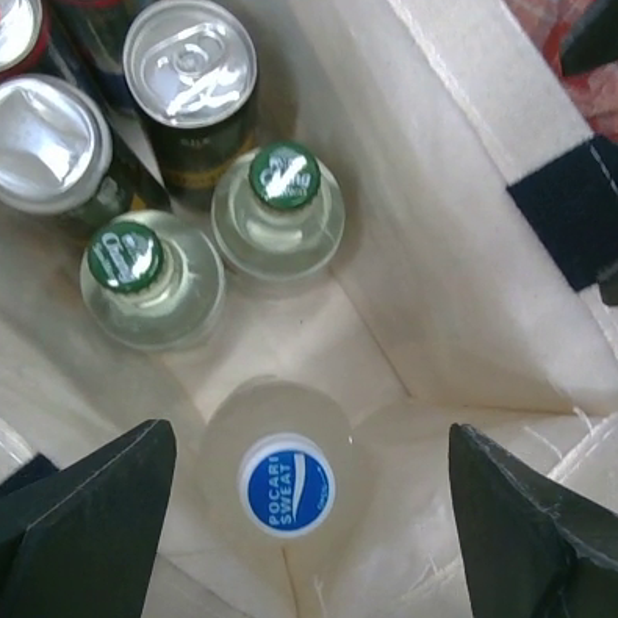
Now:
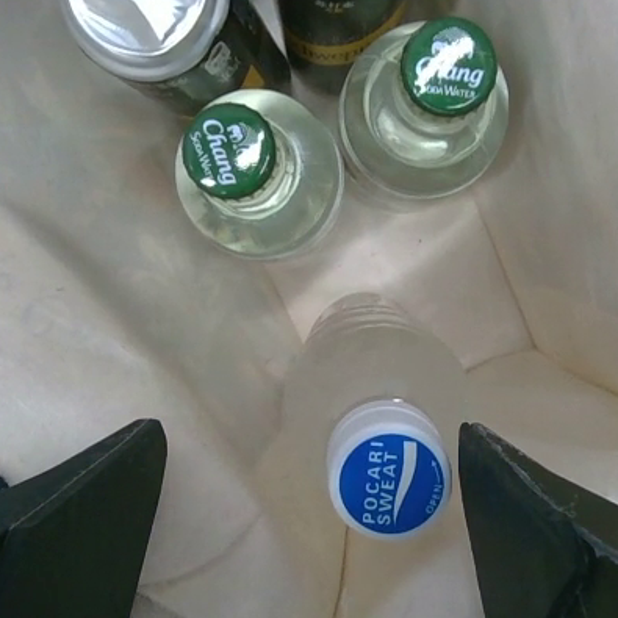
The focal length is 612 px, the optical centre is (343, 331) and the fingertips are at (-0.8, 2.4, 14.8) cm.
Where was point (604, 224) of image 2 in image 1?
[433, 272]
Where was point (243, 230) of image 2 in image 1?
[146, 323]
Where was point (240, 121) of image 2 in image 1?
[131, 232]
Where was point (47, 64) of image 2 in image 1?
out of view
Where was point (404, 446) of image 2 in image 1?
[295, 458]
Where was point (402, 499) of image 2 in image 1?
[298, 500]
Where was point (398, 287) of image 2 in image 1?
[289, 365]
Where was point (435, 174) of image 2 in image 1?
[297, 257]
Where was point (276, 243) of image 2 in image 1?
[174, 331]
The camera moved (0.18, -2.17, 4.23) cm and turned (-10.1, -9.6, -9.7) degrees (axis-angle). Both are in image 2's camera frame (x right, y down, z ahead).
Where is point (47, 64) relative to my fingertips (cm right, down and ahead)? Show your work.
Same point in image 1: out of view, so can't triangulate
Estimated depth ≈ 20.8 cm
Right of the camera ≈ -10.2 cm
Down from the camera ≈ -9.2 cm
From the fingertips = (right, down, depth) - fingertips = (-10.2, -9.2, 20.8) - (-0.8, 2.4, 14.8) = (-9.4, -11.6, 6.0) cm
Between the fingers? no
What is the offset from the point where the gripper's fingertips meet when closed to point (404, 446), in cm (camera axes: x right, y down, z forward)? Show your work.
Same point in image 1: (295, 458)
Lens distortion: small
Without the rotation = (295, 458) rotated by (10.1, 9.6, 9.7) degrees = (386, 347)
Shift in y = 347 - 446 = -99 px
Pixels from centre = 347 - 331 = 16 px
Depth = (focal length * move down - pixels from centre * move ahead) / shift = (612 * (-2.17) - 16 * 4.23) / (-99) = (-1328.04 - 67.68) / (-99) = -1395.72 / (-99) = 14.1 cm
Right of the camera = (x - centre x) * depth / focal length = (404 - 343) * 14.1 / 612 = 1.4 cm
Down from the camera = (y - centre y) * depth / focal length = (446 - 331) * 14.1 / 612 = 2.6 cm
From the fingertips = (right, down, depth) - fingertips = (1.4, 2.6, 14.1) - (-0.8, 2.4, 14.8) = (2.2, 0.2, -0.7) cm
Between the fingers? maybe
